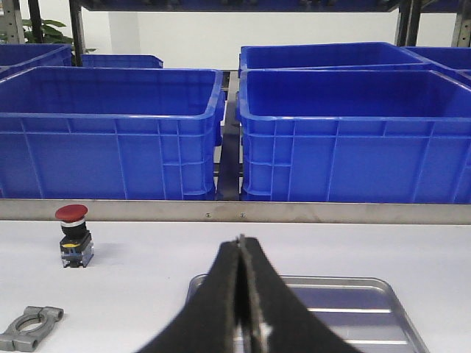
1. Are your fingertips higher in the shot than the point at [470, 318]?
Yes.
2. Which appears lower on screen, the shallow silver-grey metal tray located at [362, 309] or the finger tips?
The shallow silver-grey metal tray located at [362, 309].
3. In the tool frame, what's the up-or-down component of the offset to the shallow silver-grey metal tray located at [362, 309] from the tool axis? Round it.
Down 21 centimeters.
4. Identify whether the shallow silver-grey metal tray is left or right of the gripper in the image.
Right.
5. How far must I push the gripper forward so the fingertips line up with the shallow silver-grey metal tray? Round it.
22 centimeters.
